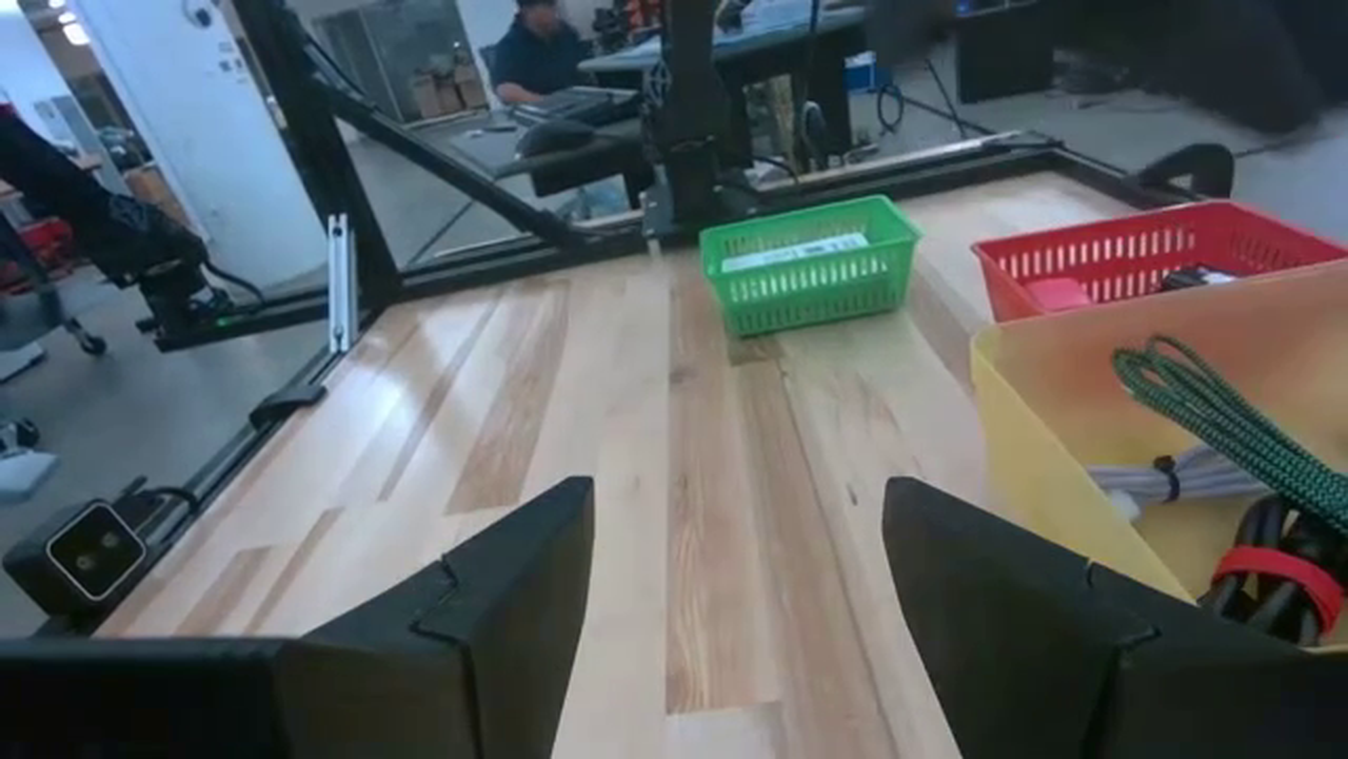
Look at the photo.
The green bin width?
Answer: 141 mm
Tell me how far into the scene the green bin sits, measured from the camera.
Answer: 474 mm
